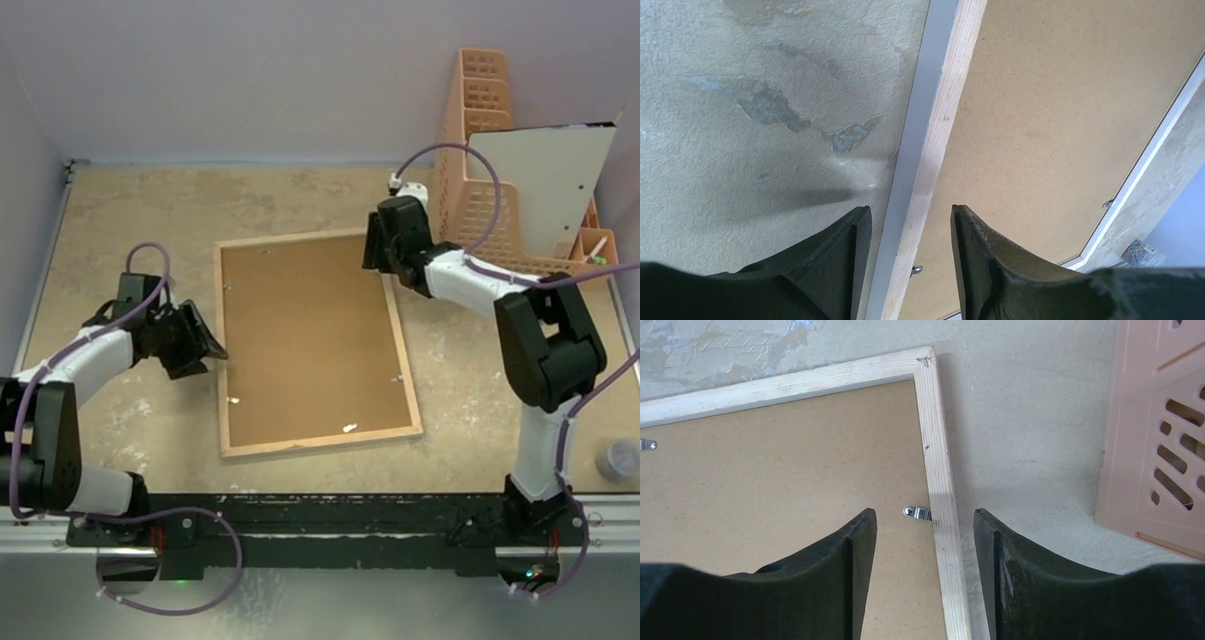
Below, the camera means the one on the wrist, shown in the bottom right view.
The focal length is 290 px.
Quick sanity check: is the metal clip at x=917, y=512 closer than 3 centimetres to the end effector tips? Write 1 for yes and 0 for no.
0

